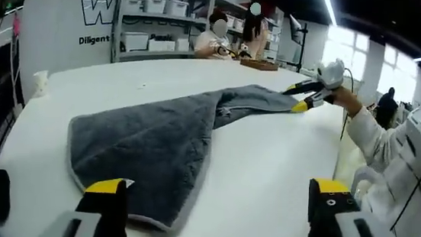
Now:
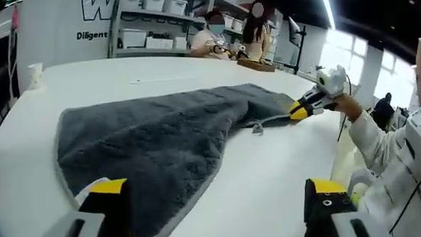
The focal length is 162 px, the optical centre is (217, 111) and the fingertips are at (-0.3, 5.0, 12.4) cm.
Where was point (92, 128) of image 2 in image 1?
[103, 134]
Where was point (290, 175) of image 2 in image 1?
[290, 170]
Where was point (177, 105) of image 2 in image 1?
[182, 109]
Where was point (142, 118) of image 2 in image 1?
[150, 123]
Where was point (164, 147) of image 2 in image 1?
[172, 151]
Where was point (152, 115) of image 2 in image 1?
[159, 120]
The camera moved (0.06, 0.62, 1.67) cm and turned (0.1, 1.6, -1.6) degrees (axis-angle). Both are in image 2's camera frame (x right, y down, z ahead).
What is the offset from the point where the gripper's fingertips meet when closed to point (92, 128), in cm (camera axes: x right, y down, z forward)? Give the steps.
Match in image 1: (103, 134)
Lens distortion: too large to triangulate
Depth by eye ≈ 21.2 cm
Right of the camera ≈ -21.0 cm
Down from the camera ≈ 3.0 cm
From the fingertips = (right, down, depth) - fingertips = (-21.0, 3.0, 21.2) - (-0.3, 5.0, 12.4) = (-20.7, -2.0, 8.8) cm
Between the fingers? no
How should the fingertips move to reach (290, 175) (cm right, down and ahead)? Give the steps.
Match in image 1: (290, 170)
Lens distortion: too large to triangulate
Depth by eye ≈ 22.1 cm
Right of the camera ≈ 11.5 cm
Down from the camera ≈ 10.1 cm
From the fingertips = (right, down, depth) - fingertips = (11.5, 10.1, 22.1) - (-0.3, 5.0, 12.4) = (11.8, 5.1, 9.7) cm
Between the fingers? no
